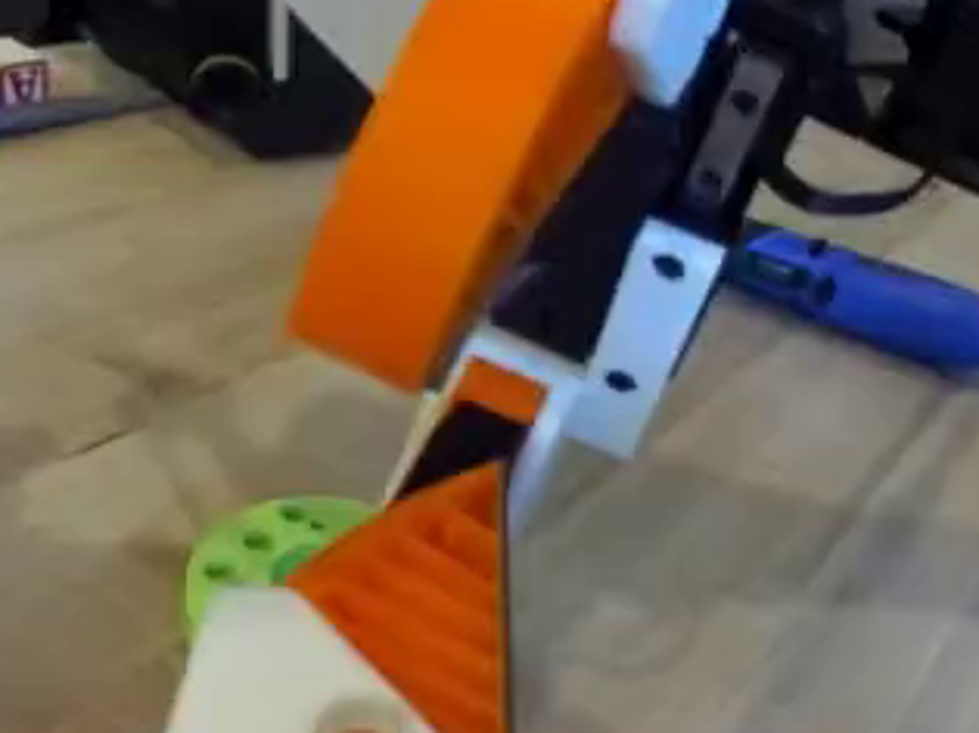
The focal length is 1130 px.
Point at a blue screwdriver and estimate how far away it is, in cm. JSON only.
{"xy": [905, 312], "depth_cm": 61.0}
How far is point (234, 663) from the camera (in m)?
0.117
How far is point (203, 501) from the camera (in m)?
0.403
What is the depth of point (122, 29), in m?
0.666
